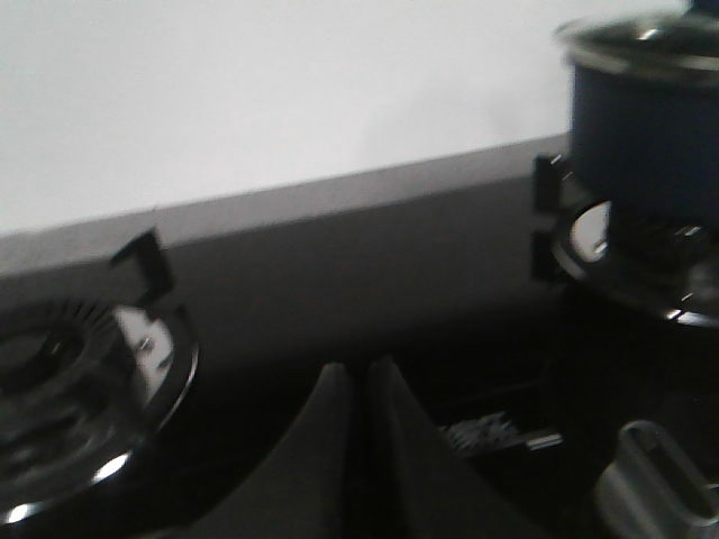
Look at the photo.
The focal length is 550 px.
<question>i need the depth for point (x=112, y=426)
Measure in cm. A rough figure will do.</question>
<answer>27cm</answer>
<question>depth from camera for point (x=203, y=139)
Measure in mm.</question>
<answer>549mm</answer>
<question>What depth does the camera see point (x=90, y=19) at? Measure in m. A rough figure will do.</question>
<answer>0.48m</answer>
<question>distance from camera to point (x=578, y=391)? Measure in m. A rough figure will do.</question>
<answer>0.29m</answer>
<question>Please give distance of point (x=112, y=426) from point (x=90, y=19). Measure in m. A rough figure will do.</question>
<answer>0.37m</answer>
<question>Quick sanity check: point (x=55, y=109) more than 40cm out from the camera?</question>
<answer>yes</answer>
